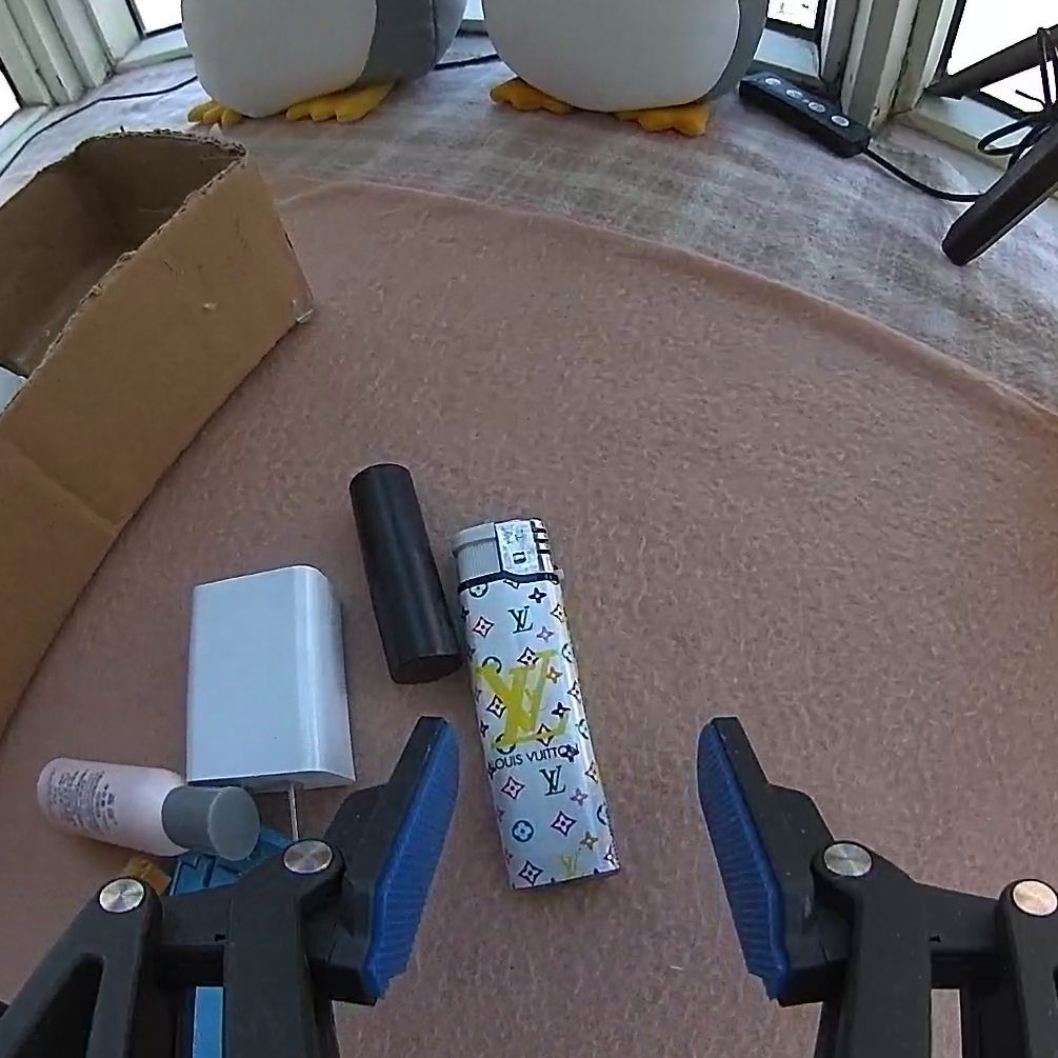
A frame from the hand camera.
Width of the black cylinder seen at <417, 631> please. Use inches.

0.6

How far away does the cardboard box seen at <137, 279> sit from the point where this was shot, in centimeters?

12.4

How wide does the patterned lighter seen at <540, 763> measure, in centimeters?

2.2

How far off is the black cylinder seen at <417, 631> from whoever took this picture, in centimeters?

13.6

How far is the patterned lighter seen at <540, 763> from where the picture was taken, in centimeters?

12.7

